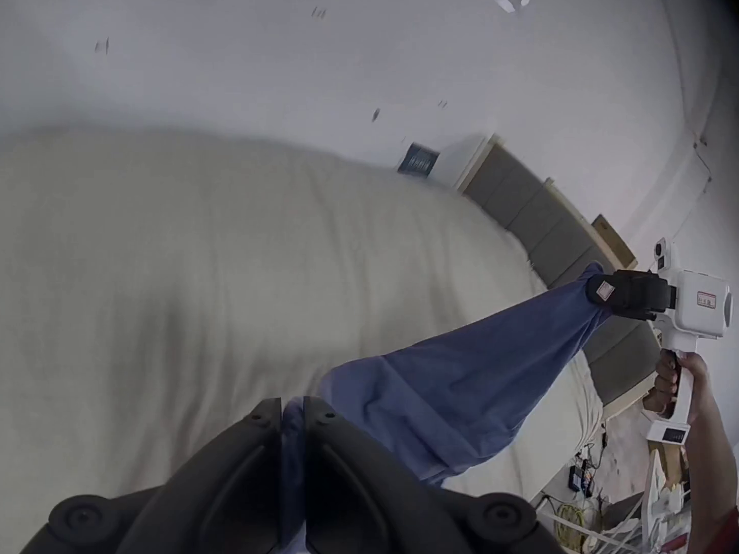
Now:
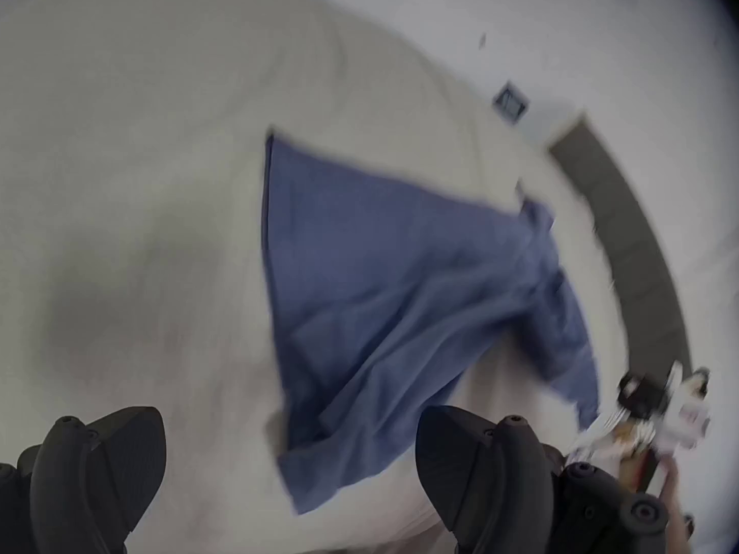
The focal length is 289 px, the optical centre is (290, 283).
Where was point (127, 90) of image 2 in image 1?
[52, 424]
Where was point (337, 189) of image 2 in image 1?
hidden
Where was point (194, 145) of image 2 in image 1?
[115, 471]
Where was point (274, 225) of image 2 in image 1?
hidden
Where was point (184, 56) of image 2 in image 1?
[74, 363]
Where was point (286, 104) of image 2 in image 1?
[161, 394]
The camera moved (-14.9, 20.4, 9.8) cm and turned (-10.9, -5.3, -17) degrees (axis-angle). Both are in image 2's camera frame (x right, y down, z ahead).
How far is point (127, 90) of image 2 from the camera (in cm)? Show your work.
Match in image 1: (52, 424)
Lens distortion: too large to triangulate
Depth by eye ≈ 19.3 cm
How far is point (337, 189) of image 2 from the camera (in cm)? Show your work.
Match in image 1: hidden, so can't triangulate
Depth by eye ≈ 22.8 cm
